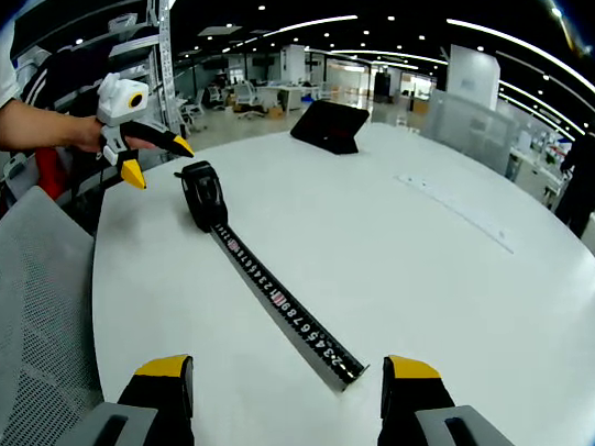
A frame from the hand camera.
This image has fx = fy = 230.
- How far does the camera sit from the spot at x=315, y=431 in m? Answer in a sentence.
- Along the camera's viewing axis, the spot at x=315, y=431 is 0.117 m out.
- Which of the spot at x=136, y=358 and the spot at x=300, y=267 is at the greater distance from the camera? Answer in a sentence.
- Between the spot at x=136, y=358 and the spot at x=300, y=267, the more distant from the lens is the spot at x=300, y=267.
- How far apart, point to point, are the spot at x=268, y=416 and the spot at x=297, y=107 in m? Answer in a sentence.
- The 3D distance between the spot at x=268, y=416 and the spot at x=297, y=107 comes to 4.690 m.
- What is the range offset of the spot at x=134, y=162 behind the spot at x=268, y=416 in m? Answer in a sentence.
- The camera's distance to the spot at x=134, y=162 is greater than its distance to the spot at x=268, y=416 by 0.126 m.
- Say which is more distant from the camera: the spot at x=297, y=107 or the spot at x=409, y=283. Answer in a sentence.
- Of the spot at x=297, y=107 and the spot at x=409, y=283, the camera is farther from the spot at x=297, y=107.
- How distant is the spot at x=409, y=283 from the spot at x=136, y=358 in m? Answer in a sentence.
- Measured point to point, the spot at x=136, y=358 and the spot at x=409, y=283 are 0.289 m apart.
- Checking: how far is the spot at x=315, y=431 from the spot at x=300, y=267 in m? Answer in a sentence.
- The straight-line distance between the spot at x=315, y=431 and the spot at x=300, y=267 is 0.165 m.
